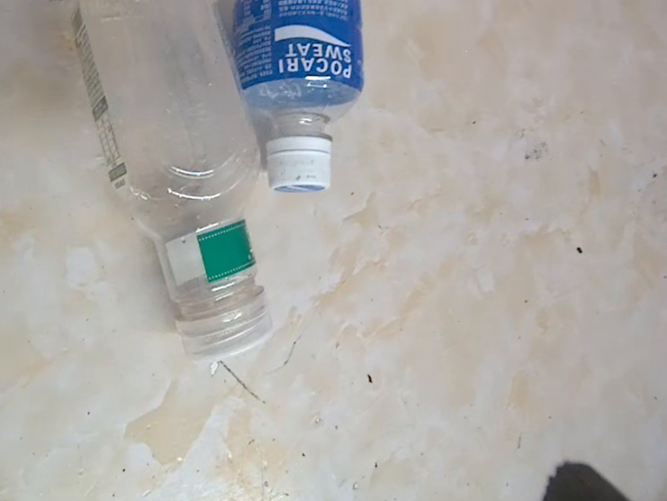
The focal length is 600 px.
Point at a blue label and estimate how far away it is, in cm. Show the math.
Position in the image: (295, 15)
Edges: (235, 32), (360, 32)
Size in pixels = 360 - 235 = 125 px
Physical size ≈ 5.9 cm
Depth = focal length * physical size / size in pixels = 600 * 5.9 / 125 = 28.3 cm
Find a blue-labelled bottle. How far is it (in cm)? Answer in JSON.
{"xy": [319, 86], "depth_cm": 27.6}
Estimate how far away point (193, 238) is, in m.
0.25
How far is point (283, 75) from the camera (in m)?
0.27
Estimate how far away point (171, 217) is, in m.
0.27
